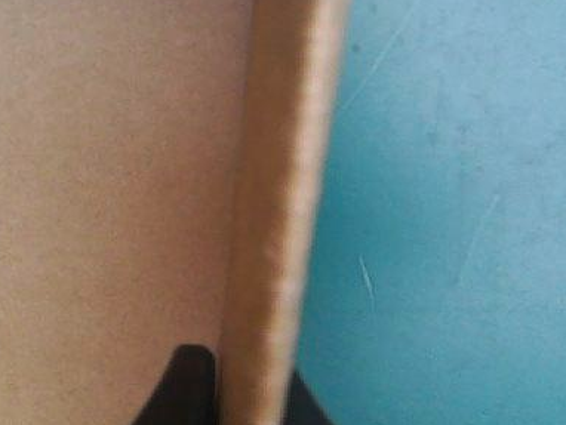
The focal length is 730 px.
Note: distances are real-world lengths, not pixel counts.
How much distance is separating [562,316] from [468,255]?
0.03 m

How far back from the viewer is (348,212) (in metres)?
0.18

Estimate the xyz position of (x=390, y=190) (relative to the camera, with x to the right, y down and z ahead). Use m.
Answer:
(0.026, -0.005, 0.178)

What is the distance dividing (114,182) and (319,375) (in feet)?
0.23

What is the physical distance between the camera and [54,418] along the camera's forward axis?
0.18 metres

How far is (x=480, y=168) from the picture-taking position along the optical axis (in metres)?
0.18

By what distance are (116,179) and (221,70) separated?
1.44 inches

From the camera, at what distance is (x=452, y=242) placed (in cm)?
18.0

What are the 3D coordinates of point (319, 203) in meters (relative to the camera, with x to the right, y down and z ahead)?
(0.009, -0.002, 0.176)

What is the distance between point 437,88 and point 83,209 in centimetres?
8.8

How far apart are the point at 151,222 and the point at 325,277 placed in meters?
0.04

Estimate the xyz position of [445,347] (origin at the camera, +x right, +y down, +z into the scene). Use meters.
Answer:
(0.040, 0.033, 0.186)

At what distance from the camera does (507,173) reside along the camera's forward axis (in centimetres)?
17.6

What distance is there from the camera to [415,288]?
183mm

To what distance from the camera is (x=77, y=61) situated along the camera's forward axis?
0.549 feet

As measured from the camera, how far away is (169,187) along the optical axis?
0.17 meters

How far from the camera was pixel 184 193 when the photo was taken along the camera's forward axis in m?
0.17

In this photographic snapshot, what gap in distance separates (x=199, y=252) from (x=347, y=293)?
3.9 cm
